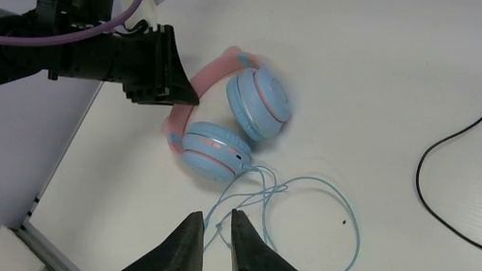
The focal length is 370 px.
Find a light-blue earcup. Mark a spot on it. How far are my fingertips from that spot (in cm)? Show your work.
Where the fingertips would meet: at (217, 219), depth: about 14.9 cm
Light-blue earcup: at (216, 153), depth: about 43.6 cm
Forward = object depth - fingertip depth = 43.6 - 14.9 = 28.7 cm
Right of the fingertips: about -1.1 cm
Down from the fingertips: about -3.9 cm
Straight-line distance = sqrt(forward^2 + right^2 + down^2) = sqrt(28.7^2 + (-1.1)^2 + (-3.9)^2) = 29.0 cm
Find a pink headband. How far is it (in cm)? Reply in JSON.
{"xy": [233, 59], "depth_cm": 54.5}
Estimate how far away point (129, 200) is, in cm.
56.8
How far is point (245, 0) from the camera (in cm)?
58.8
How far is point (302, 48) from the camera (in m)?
0.497
